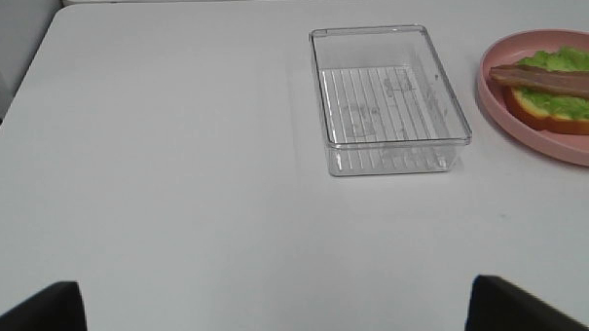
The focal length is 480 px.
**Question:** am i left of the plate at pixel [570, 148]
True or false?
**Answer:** true

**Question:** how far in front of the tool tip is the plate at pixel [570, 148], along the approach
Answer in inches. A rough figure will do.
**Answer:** Still 13 inches.

